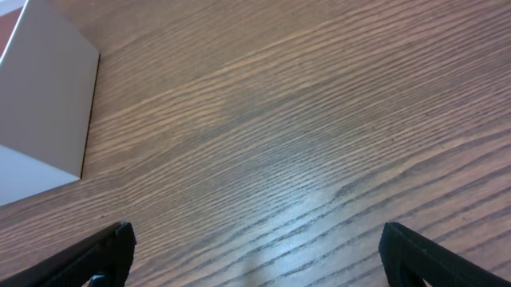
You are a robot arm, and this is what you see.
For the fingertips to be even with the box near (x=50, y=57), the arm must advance 0.193 m.
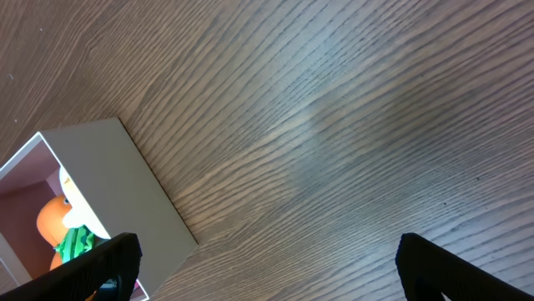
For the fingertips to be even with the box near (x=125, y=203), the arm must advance 0.160 m.
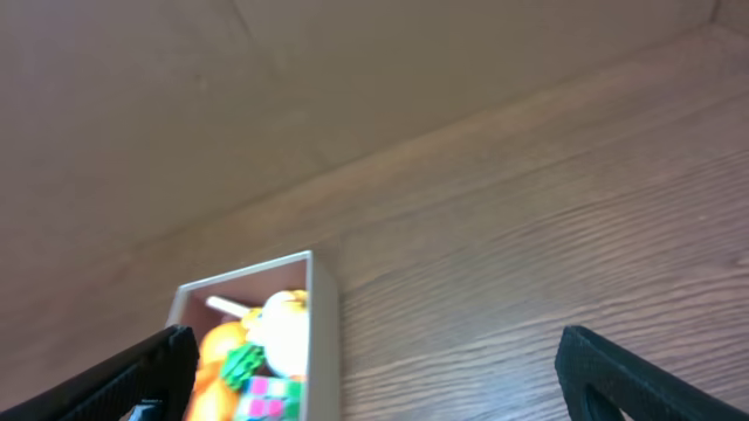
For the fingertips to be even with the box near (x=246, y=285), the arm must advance 0.341 m.
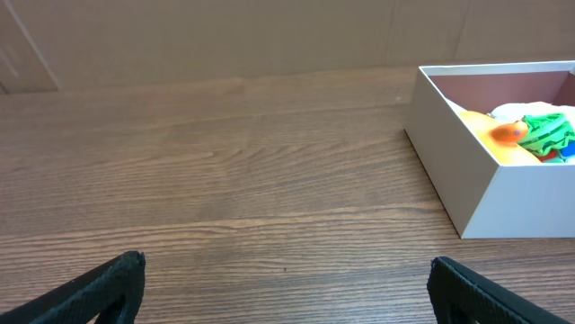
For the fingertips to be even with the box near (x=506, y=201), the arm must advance 0.133 m.
